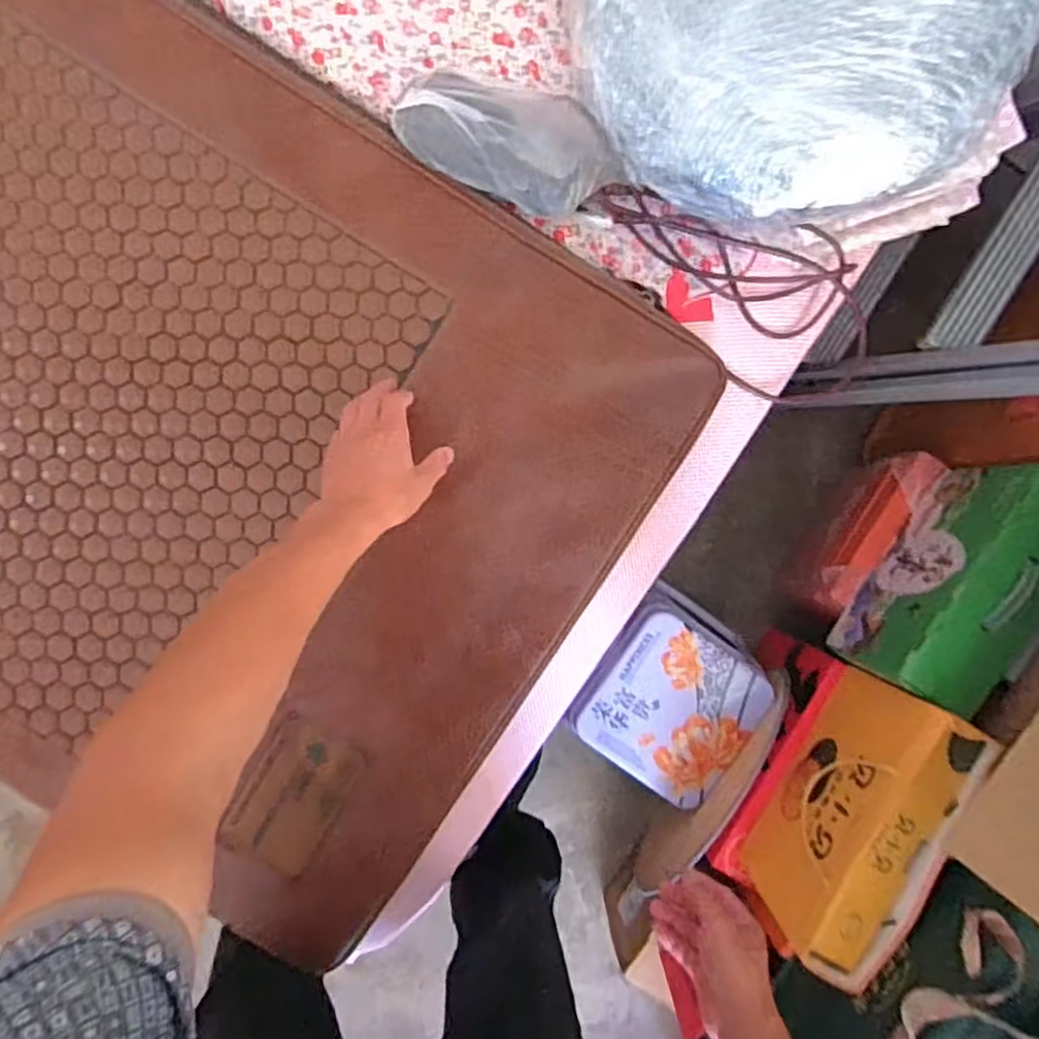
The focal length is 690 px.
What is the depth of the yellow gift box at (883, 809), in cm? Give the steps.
Endpoints: (950, 713), (804, 966)
Physical span ≈ 39.4 cm
Span in pixels = √((950 − 804)² + (966 − 713)²) = 292 px
Depth = focal length × physical span ÷ span in pixels = 690 × 39.4 ÷ 292 = 93.1 cm
